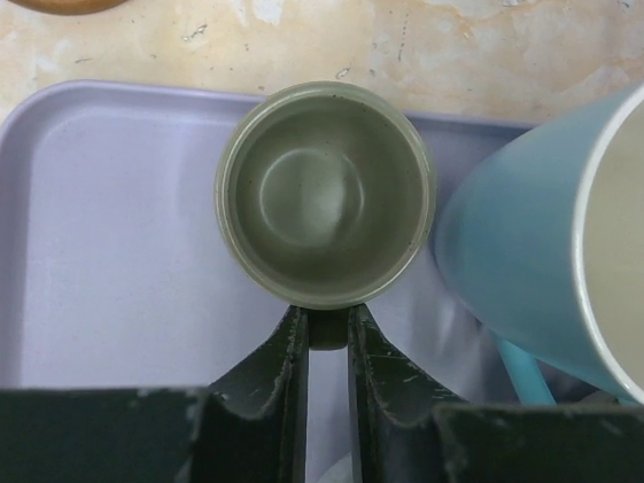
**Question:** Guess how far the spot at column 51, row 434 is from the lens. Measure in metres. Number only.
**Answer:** 0.032

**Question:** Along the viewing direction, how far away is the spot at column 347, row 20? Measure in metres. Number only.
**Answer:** 0.192

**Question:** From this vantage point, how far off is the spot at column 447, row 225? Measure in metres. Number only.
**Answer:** 0.171

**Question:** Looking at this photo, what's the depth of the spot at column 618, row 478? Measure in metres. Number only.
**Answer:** 0.029

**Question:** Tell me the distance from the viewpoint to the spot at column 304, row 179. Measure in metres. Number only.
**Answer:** 0.144

